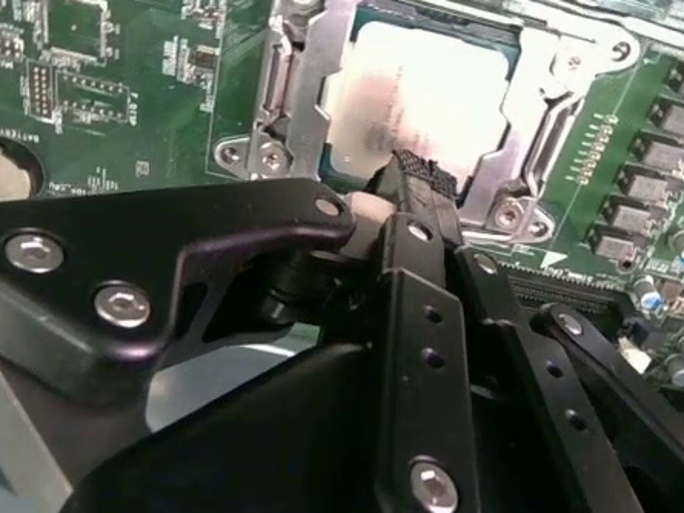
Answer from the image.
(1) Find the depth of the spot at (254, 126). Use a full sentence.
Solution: The spot at (254, 126) has a depth from the camera of 16.7 centimetres.
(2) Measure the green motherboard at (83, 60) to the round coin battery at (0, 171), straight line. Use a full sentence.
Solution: As the crow flies, the green motherboard at (83, 60) to the round coin battery at (0, 171) is 4.3 centimetres.
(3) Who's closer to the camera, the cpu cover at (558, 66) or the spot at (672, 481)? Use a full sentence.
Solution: Of the cpu cover at (558, 66) and the spot at (672, 481), the lower depth value goes to the spot at (672, 481).
